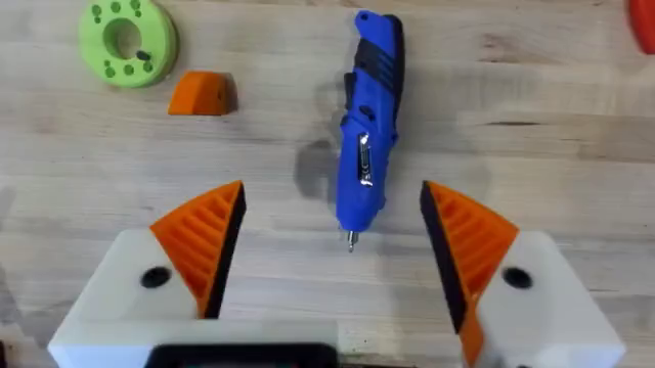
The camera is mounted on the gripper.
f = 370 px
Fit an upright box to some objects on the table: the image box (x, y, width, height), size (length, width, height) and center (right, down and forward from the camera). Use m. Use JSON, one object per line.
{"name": "orange plastic piece", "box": [168, 71, 61, 45], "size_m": [0.036, 0.026, 0.087], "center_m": [-0.110, -0.081, 0.336]}

